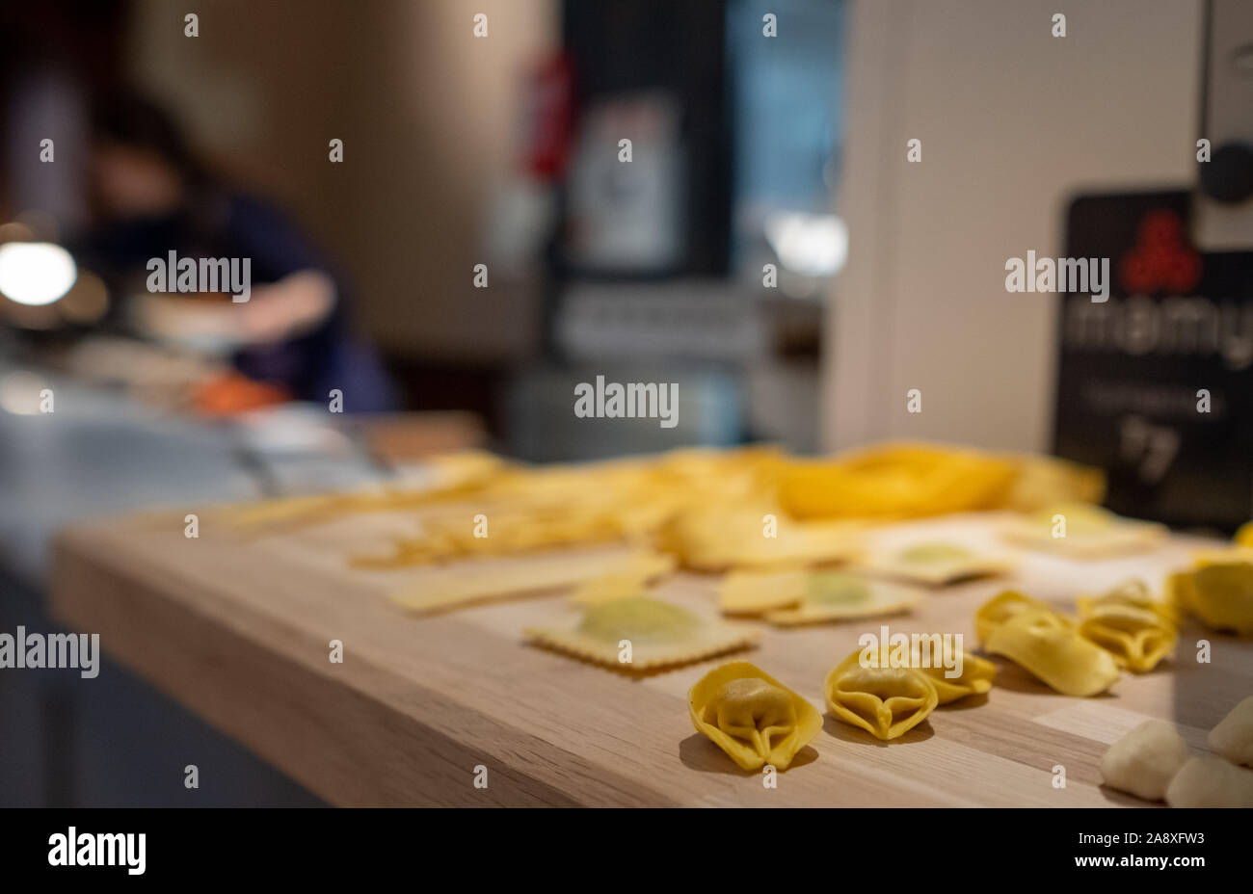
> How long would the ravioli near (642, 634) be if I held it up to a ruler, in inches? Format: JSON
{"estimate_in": 2.6}
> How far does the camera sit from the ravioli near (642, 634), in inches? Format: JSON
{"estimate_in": 18.3}
